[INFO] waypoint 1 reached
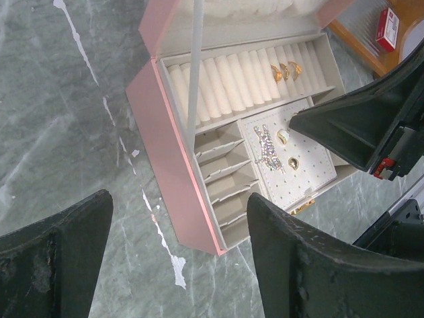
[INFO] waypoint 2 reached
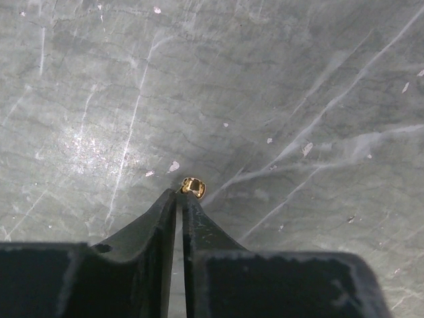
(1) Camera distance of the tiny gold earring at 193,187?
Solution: Approximately 150 mm
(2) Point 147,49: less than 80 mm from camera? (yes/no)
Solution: No
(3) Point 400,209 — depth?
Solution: Approximately 163 mm
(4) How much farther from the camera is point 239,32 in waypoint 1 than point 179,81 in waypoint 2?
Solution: 138 mm
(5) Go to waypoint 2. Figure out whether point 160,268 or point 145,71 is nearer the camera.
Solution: Point 160,268
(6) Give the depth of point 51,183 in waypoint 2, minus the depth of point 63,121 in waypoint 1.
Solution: -113 mm
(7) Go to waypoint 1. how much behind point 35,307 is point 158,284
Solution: Approximately 219 mm
